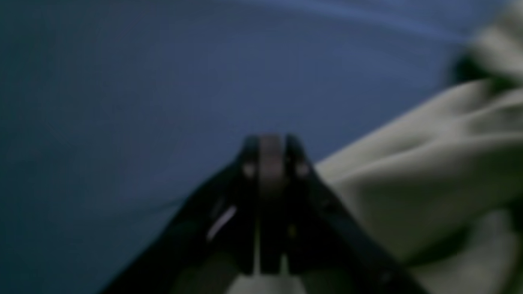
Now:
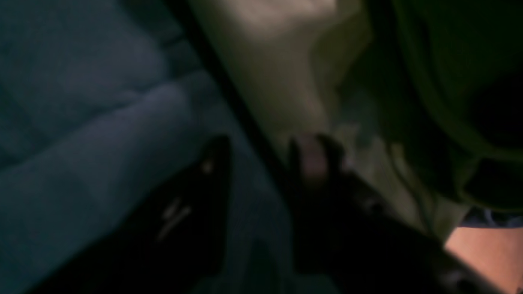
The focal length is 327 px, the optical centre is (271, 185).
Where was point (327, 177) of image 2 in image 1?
moved
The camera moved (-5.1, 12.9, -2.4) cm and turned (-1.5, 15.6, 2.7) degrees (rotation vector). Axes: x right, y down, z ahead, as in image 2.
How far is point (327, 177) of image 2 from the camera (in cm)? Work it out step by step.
Same point in image 1: it moved, so can't triangulate
Depth: about 9.3 cm
